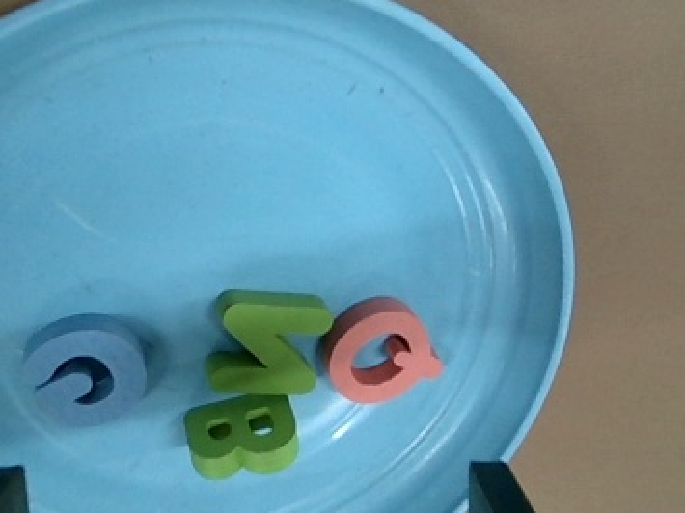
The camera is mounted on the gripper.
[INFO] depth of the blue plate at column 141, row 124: 18 centimeters
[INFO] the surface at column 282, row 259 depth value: 21 centimeters
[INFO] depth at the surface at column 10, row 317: 19 centimeters
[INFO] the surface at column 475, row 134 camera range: 20 centimeters
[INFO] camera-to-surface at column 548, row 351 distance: 22 centimeters
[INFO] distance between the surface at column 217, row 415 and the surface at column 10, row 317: 6 centimeters
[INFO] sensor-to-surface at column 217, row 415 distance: 22 centimeters
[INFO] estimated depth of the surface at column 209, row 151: 19 centimeters
